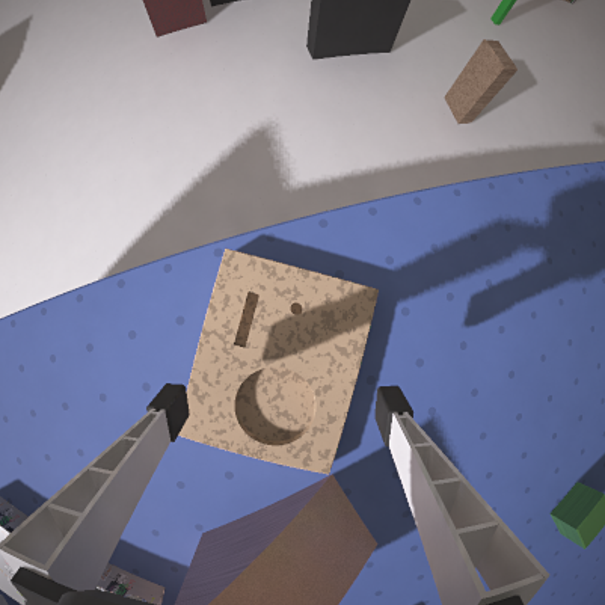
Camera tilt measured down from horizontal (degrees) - 84 degrees
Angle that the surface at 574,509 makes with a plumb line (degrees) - 0 degrees
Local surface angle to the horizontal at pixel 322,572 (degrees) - 47 degrees
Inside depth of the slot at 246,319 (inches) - 0.2 inches
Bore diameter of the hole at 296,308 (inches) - 0.3 inches
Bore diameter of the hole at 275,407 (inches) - 1.8 inches
